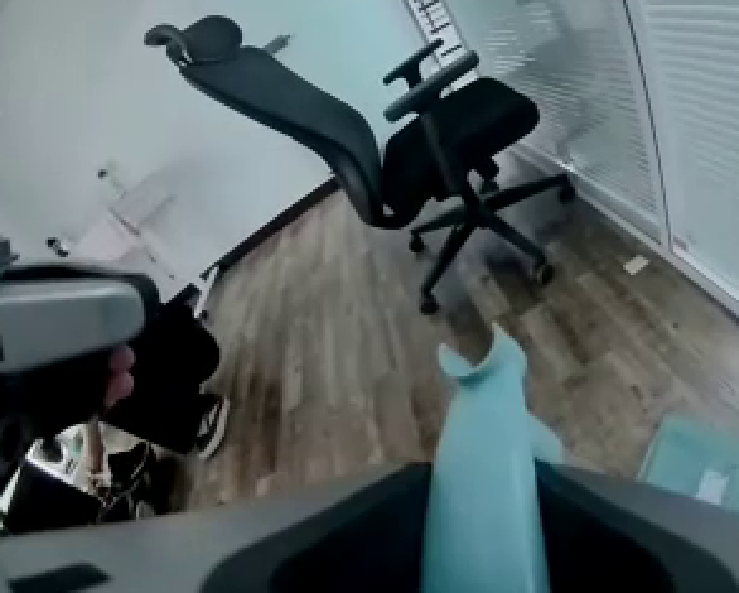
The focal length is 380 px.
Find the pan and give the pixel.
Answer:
(709, 470)

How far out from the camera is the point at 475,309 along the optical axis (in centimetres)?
112.8

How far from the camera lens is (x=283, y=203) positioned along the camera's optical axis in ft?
9.156

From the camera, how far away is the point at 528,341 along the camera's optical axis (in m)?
0.921

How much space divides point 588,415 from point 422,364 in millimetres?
523

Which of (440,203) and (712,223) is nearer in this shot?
(712,223)

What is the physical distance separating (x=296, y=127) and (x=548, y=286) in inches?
31.49

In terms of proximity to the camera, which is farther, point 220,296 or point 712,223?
point 220,296

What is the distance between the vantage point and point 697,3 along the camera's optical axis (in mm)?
320

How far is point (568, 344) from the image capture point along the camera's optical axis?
32.88 inches

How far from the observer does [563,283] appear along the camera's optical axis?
3.163 feet

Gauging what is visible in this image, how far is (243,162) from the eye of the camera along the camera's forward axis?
258.6 cm

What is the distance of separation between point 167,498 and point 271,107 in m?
1.546

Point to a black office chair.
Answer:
(414,142)

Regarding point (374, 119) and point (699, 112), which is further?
point (374, 119)

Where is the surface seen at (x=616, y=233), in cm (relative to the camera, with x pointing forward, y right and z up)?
(95.1, 72.3, 19.2)

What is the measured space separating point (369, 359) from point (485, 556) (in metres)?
1.226

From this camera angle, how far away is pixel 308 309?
5.860 ft

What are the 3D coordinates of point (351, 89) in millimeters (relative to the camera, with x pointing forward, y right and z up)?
(2293, -165, 1305)
